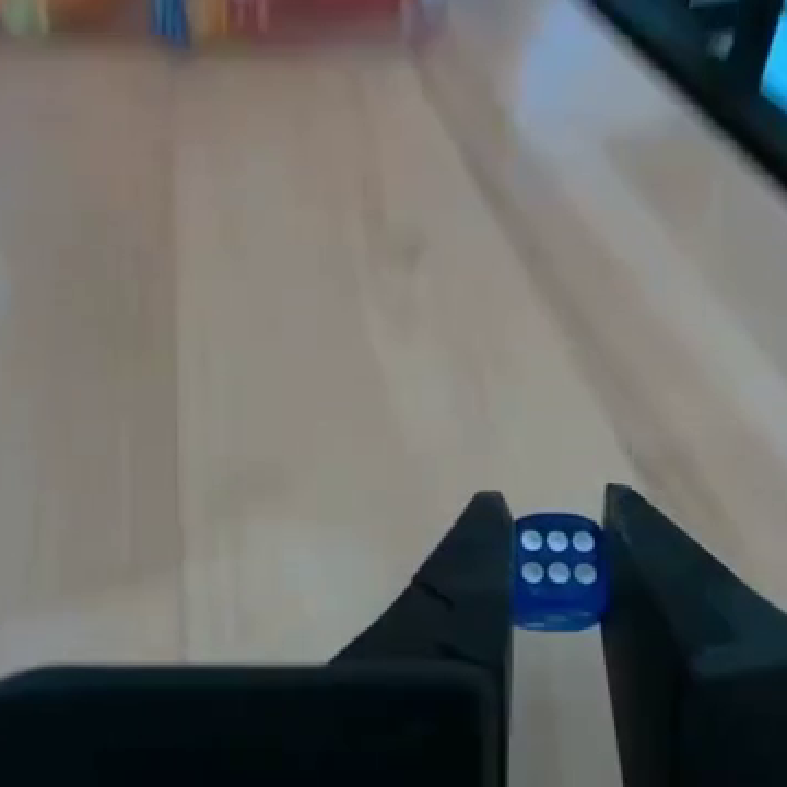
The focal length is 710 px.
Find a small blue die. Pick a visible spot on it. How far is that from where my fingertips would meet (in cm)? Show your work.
Where the fingertips would meet: at (529, 524), depth ≈ 11.0 cm
Small blue die: at (560, 567), depth ≈ 9.0 cm
Forward = object depth - fingertip depth = 9.0 - 11.0 = -2.0 cm
Right of the fingertips ≈ 0.2 cm
Down from the fingertips ≈ 0.2 cm
Total distance = √(forward² + right² + down²) = √((-2.0)² + 0.2² + 0.2²) = 2.0 cm
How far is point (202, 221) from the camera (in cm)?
22.4
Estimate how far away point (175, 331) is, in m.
0.19
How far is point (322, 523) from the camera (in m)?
0.15
